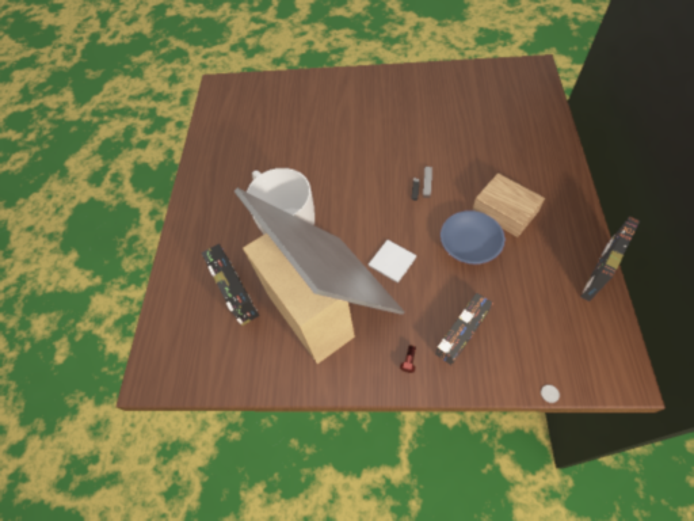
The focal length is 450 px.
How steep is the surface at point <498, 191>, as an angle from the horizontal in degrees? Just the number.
0
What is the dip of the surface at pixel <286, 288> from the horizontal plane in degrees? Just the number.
0
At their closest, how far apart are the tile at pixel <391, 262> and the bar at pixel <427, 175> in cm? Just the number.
10.7
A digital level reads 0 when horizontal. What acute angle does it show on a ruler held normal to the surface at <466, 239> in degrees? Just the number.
90
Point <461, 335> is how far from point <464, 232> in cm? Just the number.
18.8
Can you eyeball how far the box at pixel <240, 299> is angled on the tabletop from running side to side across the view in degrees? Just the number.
59
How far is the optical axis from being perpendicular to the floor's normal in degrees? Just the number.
60
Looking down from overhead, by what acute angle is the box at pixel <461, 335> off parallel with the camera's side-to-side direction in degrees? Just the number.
51
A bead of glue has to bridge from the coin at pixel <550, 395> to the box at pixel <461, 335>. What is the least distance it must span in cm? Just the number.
11.1
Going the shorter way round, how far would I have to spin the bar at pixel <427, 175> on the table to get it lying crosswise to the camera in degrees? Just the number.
82
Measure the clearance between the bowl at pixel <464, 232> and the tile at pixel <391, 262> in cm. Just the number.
4.5
